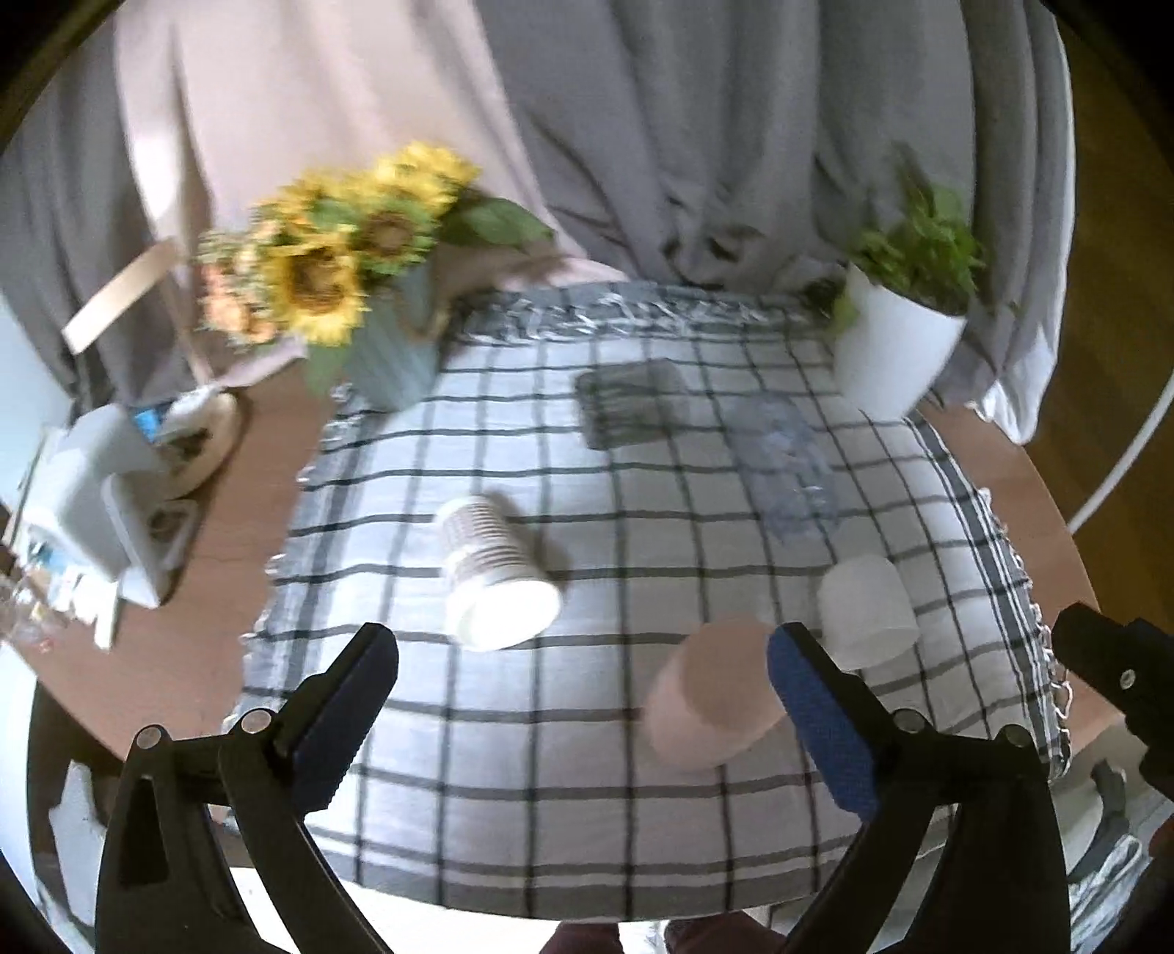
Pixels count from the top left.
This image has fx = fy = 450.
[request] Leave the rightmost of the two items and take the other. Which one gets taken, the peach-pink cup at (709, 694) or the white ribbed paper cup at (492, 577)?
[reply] the white ribbed paper cup
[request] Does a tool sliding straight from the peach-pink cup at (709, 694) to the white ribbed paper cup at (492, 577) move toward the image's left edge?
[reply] yes
